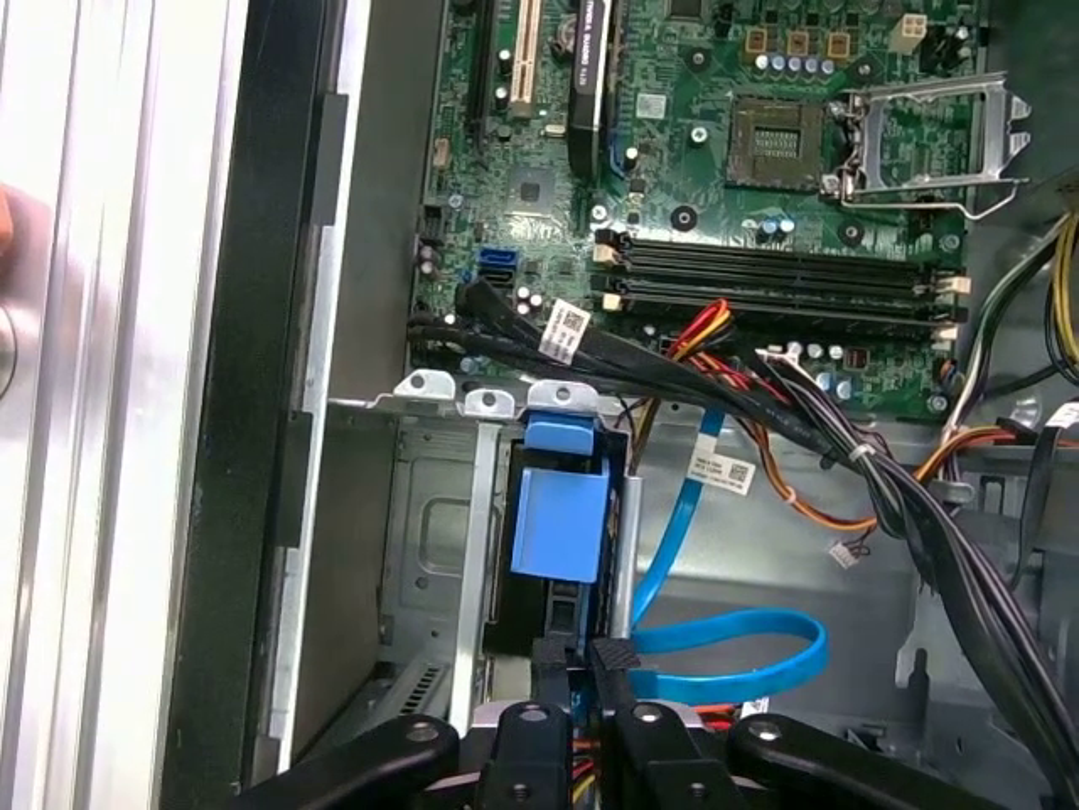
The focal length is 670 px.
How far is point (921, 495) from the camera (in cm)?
22.9
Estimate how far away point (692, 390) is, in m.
0.239
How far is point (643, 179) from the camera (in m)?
0.307
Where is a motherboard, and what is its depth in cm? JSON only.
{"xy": [638, 159], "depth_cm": 30.8}
